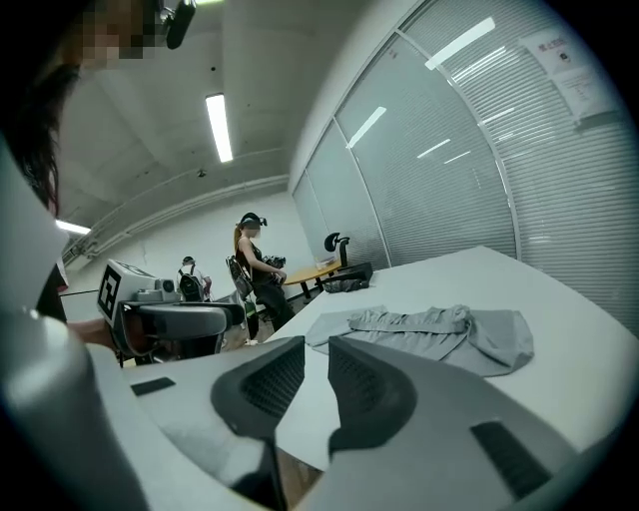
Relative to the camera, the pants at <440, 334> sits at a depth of two hundred sixty-six millimetres.
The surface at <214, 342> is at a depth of one hundred fifty-one millimetres.
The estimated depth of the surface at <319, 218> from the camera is two thousand four hundred thirty-eight millimetres.
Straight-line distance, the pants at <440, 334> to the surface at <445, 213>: nine hundred forty millimetres.
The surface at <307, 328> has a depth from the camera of five hundred forty-two millimetres.
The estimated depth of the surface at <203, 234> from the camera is two thousand six hundred forty-nine millimetres.
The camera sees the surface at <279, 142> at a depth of two thousand seven hundred twenty-nine millimetres.
